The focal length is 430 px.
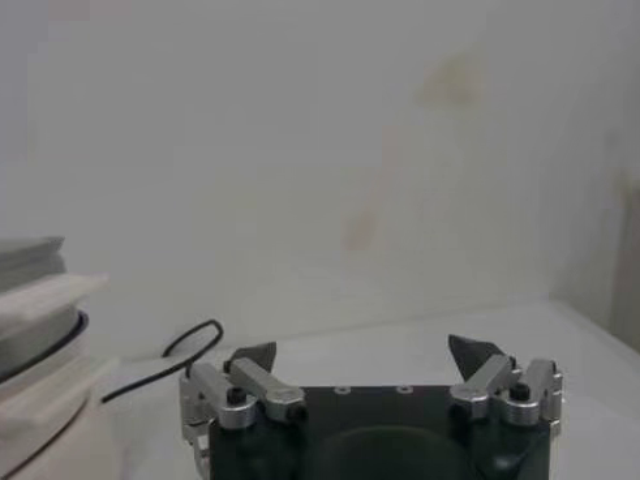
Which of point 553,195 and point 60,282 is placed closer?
point 60,282

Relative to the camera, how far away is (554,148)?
1.848 ft

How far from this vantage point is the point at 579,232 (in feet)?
1.920

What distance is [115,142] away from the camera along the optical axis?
58.4 centimetres

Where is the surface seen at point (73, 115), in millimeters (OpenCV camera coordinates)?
(-321, -162, 578)

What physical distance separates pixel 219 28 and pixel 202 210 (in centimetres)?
23.4

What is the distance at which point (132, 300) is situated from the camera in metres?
0.636

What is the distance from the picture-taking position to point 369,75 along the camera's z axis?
0.553 meters

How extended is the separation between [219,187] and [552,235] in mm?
468

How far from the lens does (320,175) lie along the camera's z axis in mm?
583

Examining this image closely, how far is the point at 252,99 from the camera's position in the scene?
565 millimetres

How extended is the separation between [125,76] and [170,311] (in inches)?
12.69

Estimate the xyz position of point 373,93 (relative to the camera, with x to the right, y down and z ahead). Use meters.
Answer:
(0.070, -0.190, 0.557)

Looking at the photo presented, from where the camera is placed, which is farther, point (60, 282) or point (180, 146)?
point (180, 146)

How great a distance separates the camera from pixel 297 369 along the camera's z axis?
0.529 metres

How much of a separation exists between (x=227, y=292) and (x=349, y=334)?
0.186 m

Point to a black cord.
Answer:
[163,375]
